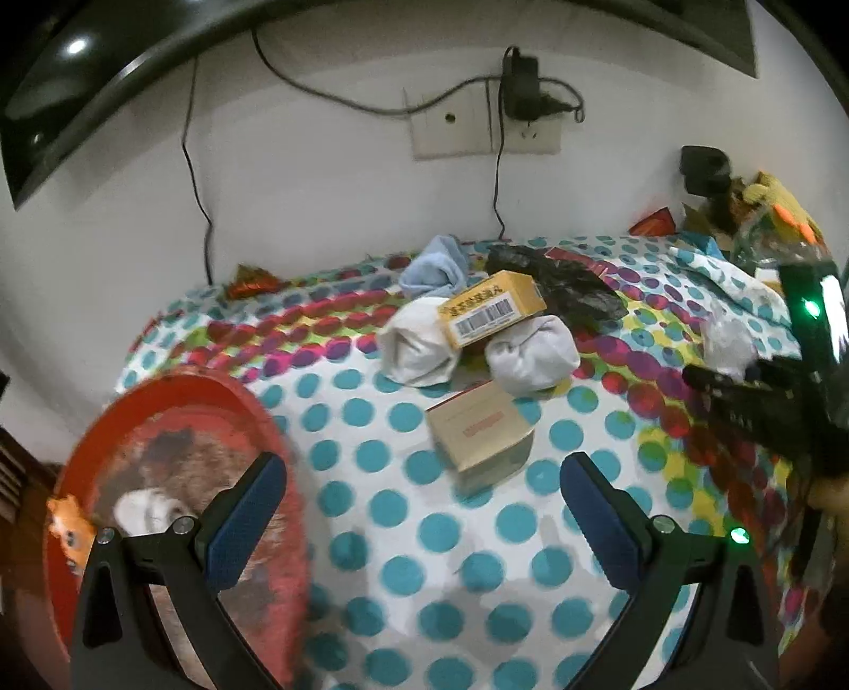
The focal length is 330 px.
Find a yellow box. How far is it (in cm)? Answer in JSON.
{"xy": [491, 308], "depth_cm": 18.1}
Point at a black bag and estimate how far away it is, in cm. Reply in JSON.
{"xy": [568, 287], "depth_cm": 25.5}
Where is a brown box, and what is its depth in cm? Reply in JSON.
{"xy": [481, 433], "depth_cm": 15.9}
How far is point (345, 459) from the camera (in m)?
0.204
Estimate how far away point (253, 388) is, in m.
0.257
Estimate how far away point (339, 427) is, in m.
0.222
